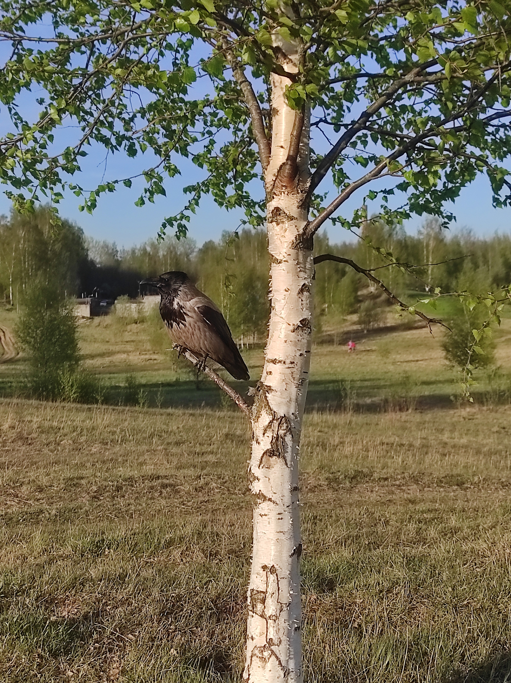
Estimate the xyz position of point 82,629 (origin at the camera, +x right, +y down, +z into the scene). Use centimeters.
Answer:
(-89, 148, 297)

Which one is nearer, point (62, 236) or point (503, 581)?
point (503, 581)

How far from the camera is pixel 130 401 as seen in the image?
17.4m

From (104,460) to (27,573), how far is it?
518cm

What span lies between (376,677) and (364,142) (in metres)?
3.06

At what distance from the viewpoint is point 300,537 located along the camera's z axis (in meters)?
1.71

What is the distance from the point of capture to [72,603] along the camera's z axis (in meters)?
3.26

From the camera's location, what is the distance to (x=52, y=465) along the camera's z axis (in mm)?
8312

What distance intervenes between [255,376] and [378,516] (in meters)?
13.3

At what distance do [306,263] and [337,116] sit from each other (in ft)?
8.41

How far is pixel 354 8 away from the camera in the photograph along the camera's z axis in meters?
1.33

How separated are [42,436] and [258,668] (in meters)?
9.15

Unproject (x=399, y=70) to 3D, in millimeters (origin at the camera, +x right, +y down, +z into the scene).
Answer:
(725, -1368, 2908)

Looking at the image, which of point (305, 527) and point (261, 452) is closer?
point (261, 452)

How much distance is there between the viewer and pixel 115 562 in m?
3.87

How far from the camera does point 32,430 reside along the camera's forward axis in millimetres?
10344

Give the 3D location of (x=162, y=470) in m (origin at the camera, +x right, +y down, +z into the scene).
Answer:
(-1.32, 1.81, 8.11)

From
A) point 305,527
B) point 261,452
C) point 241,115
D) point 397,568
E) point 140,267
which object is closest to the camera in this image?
point 261,452

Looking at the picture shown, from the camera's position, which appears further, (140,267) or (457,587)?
(140,267)

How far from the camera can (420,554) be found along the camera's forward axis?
4281 mm

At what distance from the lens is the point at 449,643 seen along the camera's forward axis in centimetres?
286

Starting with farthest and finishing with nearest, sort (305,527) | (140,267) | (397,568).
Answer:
1. (140,267)
2. (305,527)
3. (397,568)

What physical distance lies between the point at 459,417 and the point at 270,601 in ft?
50.4
